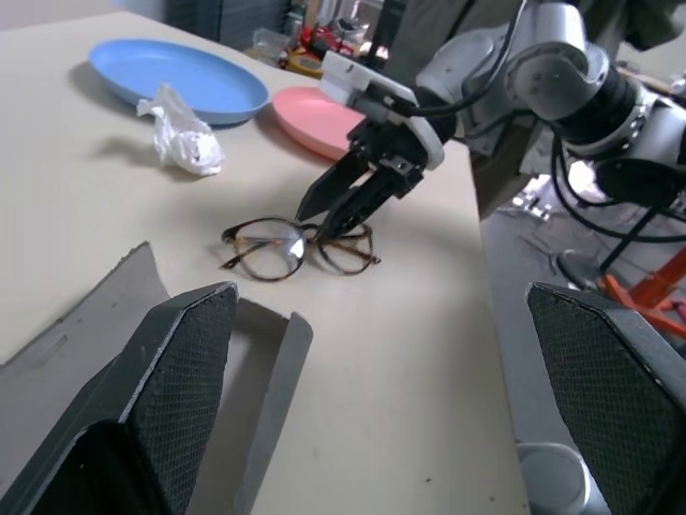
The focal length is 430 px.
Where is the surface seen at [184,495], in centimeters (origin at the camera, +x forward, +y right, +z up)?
(6.9, -2.6, -3.9)

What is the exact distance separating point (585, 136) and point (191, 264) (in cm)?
31.9

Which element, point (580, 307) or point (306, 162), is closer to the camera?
point (580, 307)

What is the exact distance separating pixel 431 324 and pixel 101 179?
29.0cm

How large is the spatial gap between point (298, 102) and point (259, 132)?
11.4cm

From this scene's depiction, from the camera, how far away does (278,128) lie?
0.513 meters

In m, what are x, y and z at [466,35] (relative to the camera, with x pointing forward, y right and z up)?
(0.331, 0.098, 0.177)

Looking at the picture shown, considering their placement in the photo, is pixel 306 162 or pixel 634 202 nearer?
pixel 634 202

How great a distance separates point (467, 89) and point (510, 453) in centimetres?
25.9

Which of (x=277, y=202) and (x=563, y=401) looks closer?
(x=563, y=401)

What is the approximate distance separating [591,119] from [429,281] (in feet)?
0.583

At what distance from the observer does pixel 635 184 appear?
1.135 ft

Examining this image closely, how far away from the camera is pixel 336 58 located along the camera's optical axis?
29.0 centimetres

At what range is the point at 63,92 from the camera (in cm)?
42.9

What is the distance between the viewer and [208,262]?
30.5 cm

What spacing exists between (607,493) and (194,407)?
2.89 inches

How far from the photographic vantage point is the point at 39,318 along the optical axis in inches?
8.83

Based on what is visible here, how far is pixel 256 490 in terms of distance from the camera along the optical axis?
0.618 ft

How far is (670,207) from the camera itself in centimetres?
35.6

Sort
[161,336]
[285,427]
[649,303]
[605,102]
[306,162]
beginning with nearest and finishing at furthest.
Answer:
1. [161,336]
2. [285,427]
3. [605,102]
4. [306,162]
5. [649,303]

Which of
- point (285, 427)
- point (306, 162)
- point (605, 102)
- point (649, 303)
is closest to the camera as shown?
point (285, 427)

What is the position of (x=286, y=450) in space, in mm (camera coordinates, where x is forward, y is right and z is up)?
(216, -29, -99)

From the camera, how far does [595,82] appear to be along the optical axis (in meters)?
0.297
